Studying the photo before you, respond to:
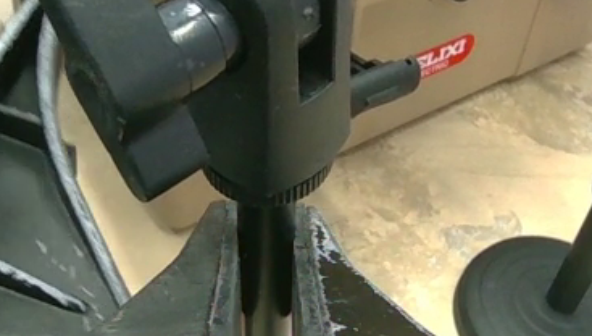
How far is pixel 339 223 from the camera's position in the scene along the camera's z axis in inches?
17.94

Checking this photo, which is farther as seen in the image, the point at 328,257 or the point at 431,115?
the point at 431,115

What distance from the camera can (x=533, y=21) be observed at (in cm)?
51.6

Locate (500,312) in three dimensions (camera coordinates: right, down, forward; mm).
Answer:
(113, 80, 396)

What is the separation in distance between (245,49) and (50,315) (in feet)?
0.31

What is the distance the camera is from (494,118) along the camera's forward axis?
537 mm

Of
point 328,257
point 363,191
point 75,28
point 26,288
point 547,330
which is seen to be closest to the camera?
point 75,28

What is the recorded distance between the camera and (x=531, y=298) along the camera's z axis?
15.85 inches

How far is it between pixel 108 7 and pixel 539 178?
446 millimetres

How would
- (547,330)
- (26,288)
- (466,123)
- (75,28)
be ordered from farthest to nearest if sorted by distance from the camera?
1. (466,123)
2. (547,330)
3. (26,288)
4. (75,28)

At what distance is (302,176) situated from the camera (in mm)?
117

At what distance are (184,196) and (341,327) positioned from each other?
33.0cm

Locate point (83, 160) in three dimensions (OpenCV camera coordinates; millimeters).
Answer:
(-148, -5, 483)

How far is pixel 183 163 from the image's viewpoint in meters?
0.11

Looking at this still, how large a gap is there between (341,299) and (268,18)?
0.04 metres

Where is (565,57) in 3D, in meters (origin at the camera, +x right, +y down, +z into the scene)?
(0.229, -0.095, 0.599)

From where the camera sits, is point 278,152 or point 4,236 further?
point 4,236

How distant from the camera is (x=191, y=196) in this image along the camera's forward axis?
414mm

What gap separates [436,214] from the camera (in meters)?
0.47

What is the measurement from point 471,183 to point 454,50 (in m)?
0.09

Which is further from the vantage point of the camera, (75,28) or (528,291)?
(528,291)

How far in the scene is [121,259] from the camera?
0.43 m

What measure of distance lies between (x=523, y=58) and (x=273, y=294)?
0.49 m
